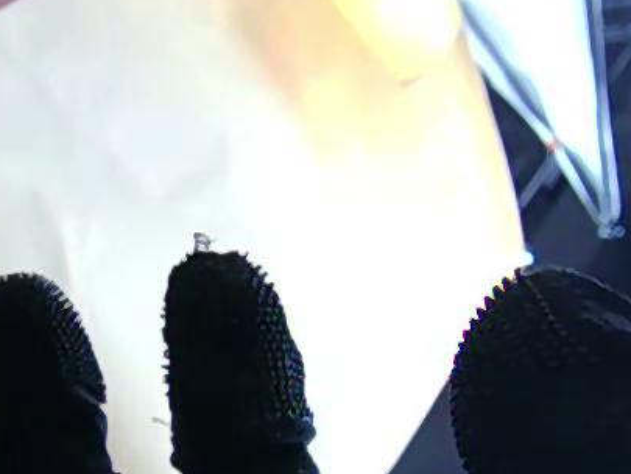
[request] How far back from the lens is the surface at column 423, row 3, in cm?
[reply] Close to 128.3 centimetres.
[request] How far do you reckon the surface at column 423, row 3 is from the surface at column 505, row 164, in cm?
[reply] I get 30.9 centimetres.
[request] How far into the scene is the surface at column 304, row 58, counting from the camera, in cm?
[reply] About 112.8 centimetres.
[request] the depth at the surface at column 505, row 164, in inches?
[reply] 57.3 inches, roughly.
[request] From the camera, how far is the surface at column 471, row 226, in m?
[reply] 1.406 metres.
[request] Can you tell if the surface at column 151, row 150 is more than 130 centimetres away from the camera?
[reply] No
